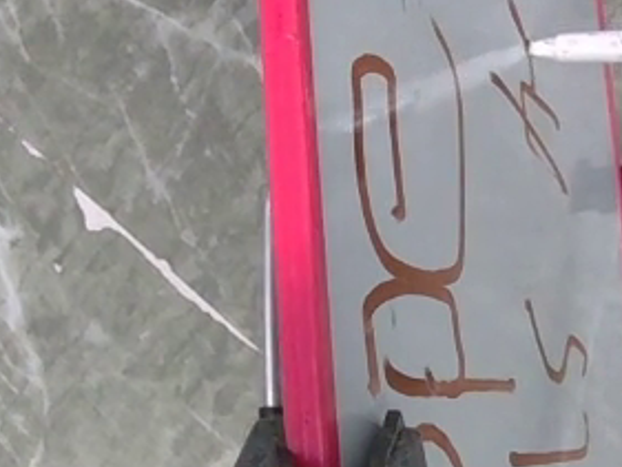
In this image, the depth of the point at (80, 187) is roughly 41 centimeters.
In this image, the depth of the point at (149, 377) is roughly 39 centimeters.
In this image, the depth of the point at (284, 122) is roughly 14 centimeters.
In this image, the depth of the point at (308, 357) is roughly 13 centimeters.
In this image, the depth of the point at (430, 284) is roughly 17 centimeters.
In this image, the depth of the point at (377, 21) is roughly 17 centimeters.
